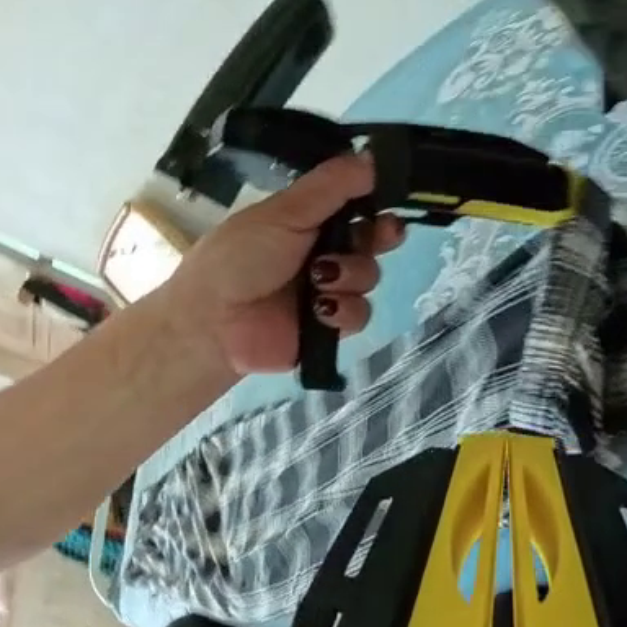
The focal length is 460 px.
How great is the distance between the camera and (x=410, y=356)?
0.310 meters

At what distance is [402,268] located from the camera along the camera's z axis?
1.282 feet

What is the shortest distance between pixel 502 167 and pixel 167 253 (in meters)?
1.044

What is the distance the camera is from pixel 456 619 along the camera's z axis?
58 mm

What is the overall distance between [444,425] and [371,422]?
78 millimetres

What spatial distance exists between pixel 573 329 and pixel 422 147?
3.88 inches

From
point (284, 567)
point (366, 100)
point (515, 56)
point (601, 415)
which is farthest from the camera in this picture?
point (366, 100)

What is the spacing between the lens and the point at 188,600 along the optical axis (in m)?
0.484

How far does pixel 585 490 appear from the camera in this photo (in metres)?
0.076

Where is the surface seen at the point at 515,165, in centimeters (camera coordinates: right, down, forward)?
(7.8, -6.5, 17.9)

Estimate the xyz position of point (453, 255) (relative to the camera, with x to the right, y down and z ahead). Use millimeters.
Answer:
(100, -46, 336)

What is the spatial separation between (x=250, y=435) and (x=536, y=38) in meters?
0.533

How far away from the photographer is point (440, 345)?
0.286 metres

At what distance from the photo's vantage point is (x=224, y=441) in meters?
0.580

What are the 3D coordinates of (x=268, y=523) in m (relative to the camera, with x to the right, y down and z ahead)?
(-0.050, 0.181, 0.394)

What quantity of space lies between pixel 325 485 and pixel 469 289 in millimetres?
179

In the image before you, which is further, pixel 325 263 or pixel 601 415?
pixel 325 263

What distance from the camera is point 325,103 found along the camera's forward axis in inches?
33.71

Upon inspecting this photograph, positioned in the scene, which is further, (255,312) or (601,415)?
(255,312)

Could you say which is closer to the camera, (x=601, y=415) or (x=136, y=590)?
(x=601, y=415)

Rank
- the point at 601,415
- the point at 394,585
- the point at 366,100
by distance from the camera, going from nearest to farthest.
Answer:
the point at 394,585 → the point at 601,415 → the point at 366,100

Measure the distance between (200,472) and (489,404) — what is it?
0.479 metres

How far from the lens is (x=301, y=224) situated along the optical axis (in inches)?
7.89
